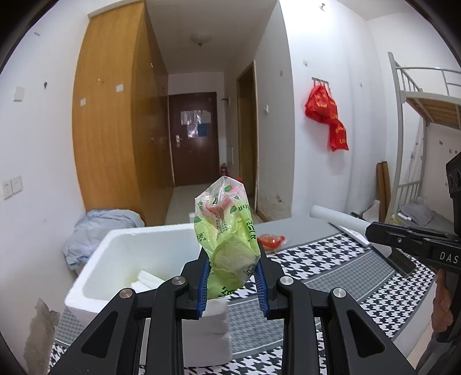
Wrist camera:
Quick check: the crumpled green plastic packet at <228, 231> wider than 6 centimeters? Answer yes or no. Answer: No
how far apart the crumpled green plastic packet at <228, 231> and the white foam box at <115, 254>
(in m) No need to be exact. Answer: Roughly 0.23 meters
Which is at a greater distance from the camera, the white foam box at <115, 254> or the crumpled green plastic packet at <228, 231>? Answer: The white foam box
